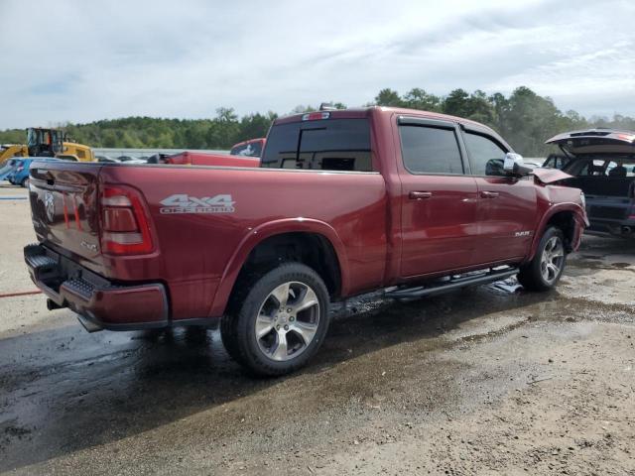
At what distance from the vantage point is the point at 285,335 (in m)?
3.68

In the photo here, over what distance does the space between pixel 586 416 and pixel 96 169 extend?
132 inches

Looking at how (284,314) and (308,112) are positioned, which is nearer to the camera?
(284,314)

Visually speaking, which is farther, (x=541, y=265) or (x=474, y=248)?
(x=541, y=265)

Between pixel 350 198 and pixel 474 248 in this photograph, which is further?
pixel 474 248

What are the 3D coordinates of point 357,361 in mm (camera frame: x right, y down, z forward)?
(323, 994, 4020)

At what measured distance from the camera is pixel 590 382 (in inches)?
142

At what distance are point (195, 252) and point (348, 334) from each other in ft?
6.77

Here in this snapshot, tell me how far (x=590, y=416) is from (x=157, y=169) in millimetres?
3078

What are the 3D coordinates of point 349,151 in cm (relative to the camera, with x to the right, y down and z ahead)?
(28, -76, 435)

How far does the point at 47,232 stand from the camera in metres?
3.80

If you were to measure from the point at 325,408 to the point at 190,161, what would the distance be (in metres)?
7.25

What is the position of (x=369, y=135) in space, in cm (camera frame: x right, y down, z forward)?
(44, -87, 421)

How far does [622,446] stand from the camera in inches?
110

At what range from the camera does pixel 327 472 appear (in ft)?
8.45

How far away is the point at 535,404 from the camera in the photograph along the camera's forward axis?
3.29m

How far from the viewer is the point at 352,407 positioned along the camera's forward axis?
3.25 metres

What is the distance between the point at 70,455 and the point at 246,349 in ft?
3.88

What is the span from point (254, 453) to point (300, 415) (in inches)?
18.8

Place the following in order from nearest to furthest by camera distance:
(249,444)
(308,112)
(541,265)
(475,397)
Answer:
1. (249,444)
2. (475,397)
3. (308,112)
4. (541,265)

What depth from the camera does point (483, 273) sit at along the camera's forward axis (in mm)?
5324

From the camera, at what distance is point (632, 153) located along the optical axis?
29.5ft

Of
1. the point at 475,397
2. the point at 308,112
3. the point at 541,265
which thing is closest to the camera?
the point at 475,397
